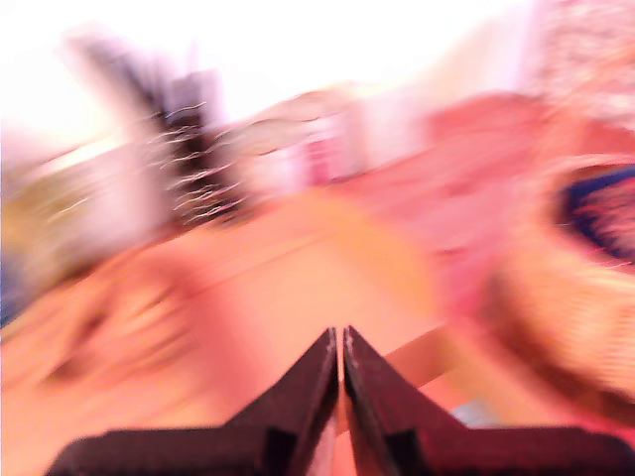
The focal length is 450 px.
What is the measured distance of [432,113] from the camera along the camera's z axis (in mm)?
843

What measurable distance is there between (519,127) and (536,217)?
44.6 centimetres

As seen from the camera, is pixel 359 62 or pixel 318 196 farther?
pixel 359 62

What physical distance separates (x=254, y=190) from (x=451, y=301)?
0.940 ft

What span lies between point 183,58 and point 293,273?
0.33m

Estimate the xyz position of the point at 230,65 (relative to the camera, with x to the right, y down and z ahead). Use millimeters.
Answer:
(-129, -246, 622)

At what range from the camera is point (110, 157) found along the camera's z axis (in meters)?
0.53

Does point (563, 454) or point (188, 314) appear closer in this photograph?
point (563, 454)

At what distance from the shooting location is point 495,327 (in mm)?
439

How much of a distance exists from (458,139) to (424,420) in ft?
2.42

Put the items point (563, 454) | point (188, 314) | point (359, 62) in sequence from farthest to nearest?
1. point (359, 62)
2. point (188, 314)
3. point (563, 454)

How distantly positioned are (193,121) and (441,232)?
0.34 m

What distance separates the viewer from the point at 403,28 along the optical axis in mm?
729

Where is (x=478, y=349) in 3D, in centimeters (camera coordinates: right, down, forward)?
(11.9, 8.2, 34.8)

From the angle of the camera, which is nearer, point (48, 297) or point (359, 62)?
point (48, 297)

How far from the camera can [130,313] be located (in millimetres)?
470

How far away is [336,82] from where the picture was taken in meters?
0.70

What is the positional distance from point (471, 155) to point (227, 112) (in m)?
0.38

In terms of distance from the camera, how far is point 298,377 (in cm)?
9.9

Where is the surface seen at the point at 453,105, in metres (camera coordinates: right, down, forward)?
(0.247, -0.264, 0.860)

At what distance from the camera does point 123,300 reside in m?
0.48

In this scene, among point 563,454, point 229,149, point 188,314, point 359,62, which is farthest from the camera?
point 359,62

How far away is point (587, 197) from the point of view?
416 millimetres
